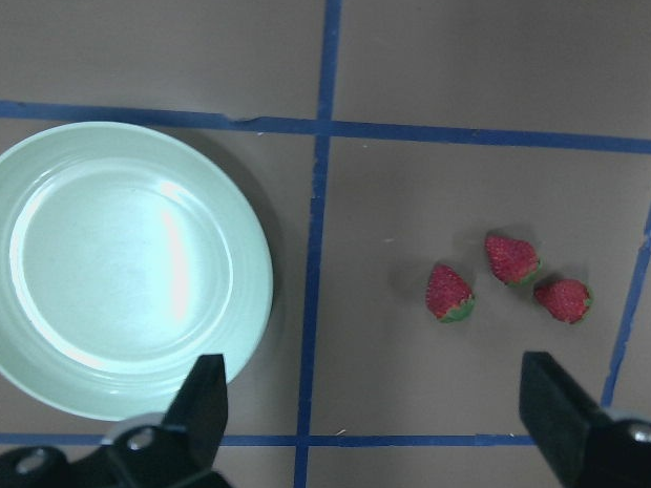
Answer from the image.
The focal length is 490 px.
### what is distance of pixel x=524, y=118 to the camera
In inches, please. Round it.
12 inches.

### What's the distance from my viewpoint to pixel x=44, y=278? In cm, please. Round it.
32 centimeters.

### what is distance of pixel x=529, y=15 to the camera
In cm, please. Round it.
30 centimeters.

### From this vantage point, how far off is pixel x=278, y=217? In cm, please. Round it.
33 centimeters.

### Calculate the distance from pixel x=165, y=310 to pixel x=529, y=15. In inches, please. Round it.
12 inches.

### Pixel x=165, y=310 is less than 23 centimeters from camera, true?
No.

